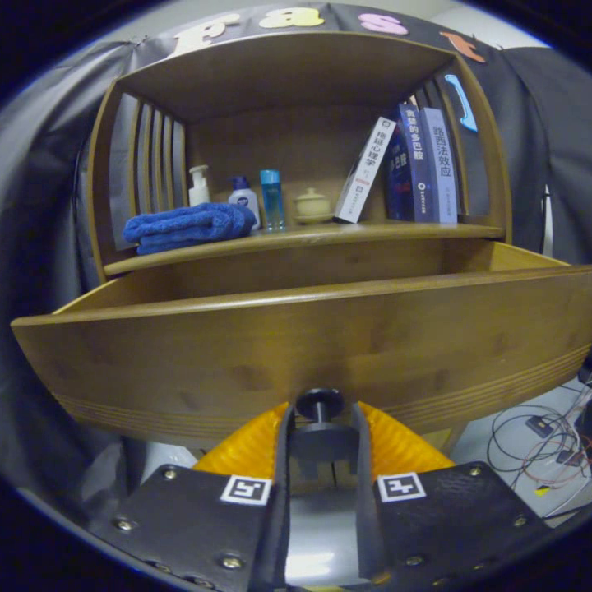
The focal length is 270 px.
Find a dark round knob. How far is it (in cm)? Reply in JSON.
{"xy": [320, 404], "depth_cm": 12.9}
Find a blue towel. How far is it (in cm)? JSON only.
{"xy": [210, 223], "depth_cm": 30.9}
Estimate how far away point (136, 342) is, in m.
0.121
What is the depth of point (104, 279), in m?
0.256
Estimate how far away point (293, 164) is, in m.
0.539
